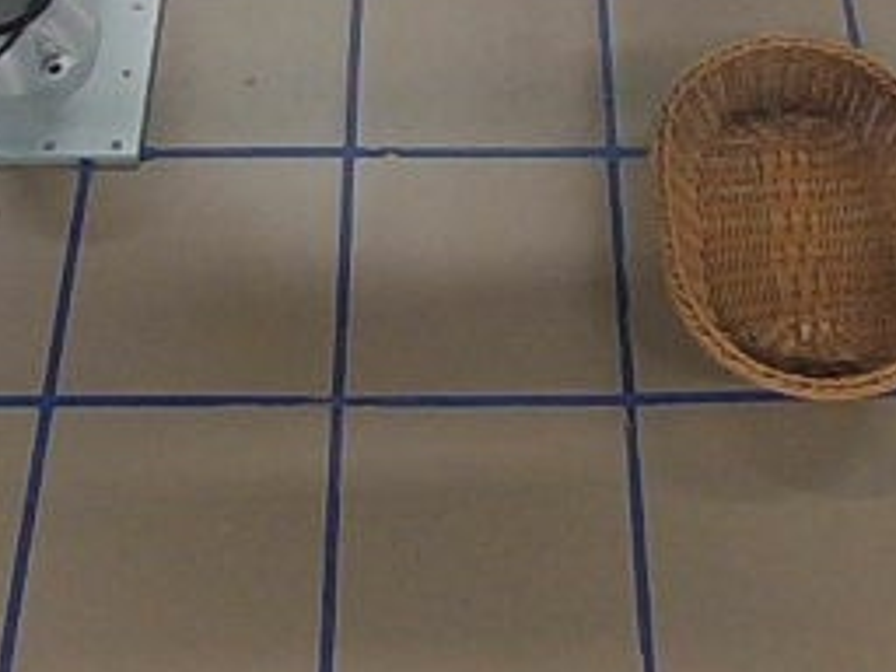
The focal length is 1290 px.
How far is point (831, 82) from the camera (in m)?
1.171
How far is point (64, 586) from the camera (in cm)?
99.1
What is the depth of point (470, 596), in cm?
98.7
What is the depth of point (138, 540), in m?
1.008
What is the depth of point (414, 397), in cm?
106.8
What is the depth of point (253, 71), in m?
1.229
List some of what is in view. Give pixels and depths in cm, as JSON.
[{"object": "brown wicker basket", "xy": [813, 215], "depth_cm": 112.2}]
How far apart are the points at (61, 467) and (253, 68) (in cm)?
41.2
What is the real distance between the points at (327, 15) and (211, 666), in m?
0.612
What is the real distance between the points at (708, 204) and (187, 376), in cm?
47.2
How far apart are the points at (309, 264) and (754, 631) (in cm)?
47.2
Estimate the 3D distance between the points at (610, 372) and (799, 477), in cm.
17.2
